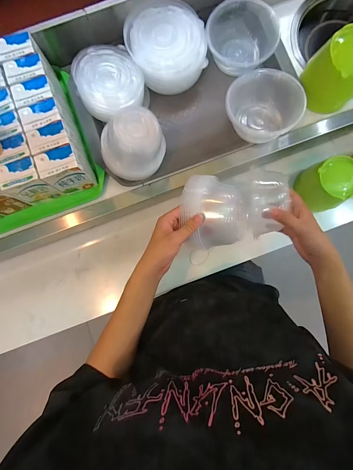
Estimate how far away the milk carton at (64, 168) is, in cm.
46.3
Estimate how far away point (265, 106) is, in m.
0.45
